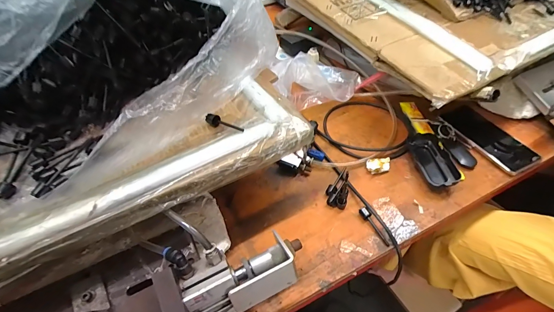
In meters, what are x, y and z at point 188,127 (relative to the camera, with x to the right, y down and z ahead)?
(-0.113, -0.037, 0.361)

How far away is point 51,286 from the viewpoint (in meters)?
0.334

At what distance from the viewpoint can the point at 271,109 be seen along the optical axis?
1.225ft

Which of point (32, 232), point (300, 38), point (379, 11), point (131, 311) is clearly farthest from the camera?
point (300, 38)

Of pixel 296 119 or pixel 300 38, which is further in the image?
pixel 300 38

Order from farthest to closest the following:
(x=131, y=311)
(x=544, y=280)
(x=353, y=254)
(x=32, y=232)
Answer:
(x=544, y=280) > (x=353, y=254) > (x=131, y=311) > (x=32, y=232)

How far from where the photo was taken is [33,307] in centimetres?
32.1

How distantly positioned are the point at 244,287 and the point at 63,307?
217 mm

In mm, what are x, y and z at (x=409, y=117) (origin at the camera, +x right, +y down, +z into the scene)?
(265, -77, 554)

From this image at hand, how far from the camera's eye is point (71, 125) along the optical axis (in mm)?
368

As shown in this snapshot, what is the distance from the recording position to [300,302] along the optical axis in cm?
36.0

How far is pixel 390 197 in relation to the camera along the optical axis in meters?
0.447

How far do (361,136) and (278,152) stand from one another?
0.251 meters

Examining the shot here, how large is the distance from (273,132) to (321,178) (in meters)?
0.166

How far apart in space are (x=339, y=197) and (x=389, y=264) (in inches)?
13.81

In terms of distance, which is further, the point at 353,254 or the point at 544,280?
the point at 544,280

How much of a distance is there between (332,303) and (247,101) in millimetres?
807

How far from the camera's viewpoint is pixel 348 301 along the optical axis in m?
0.928

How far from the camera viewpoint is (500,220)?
48.6 cm

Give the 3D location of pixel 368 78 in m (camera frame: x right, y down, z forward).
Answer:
(0.196, -0.166, 0.597)

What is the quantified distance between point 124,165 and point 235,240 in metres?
0.185

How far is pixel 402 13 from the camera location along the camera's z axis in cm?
54.5

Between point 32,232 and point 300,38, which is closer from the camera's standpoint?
point 32,232
